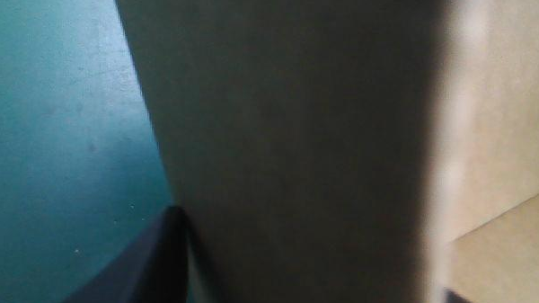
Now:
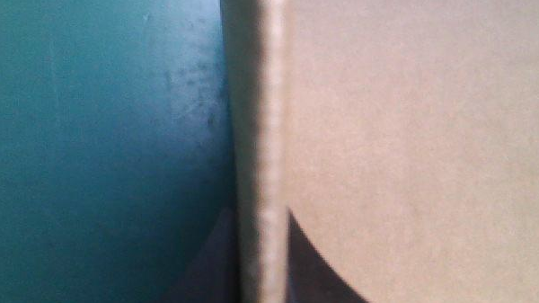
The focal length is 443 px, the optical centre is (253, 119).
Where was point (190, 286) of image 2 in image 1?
on the gripper
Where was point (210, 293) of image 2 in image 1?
on the gripper
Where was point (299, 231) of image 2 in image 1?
on the gripper
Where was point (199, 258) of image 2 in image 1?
on the gripper
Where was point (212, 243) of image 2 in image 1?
on the gripper
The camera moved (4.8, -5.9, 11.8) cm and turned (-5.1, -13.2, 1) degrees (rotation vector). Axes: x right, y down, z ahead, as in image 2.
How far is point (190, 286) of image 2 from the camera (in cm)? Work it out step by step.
Match in image 1: it moves with the camera, so can't triangulate
Estimated depth ≈ 7.8 cm
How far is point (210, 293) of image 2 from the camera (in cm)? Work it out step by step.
Match in image 1: it moves with the camera, so can't triangulate
Estimated depth ≈ 7.6 cm
